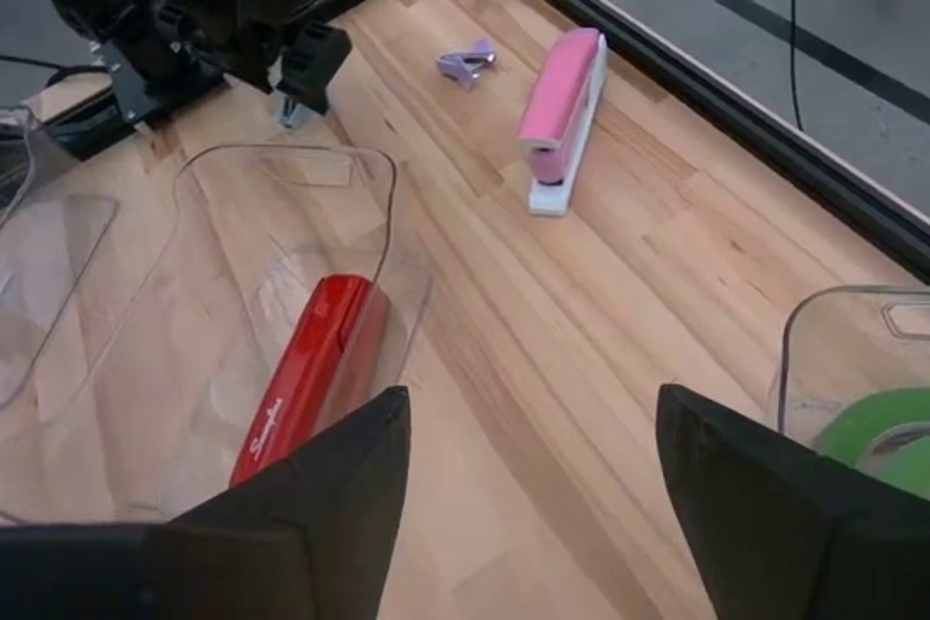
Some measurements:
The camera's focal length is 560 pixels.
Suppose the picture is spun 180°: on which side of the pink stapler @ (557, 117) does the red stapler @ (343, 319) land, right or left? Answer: right
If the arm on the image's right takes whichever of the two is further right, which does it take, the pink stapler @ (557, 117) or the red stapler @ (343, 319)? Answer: the pink stapler
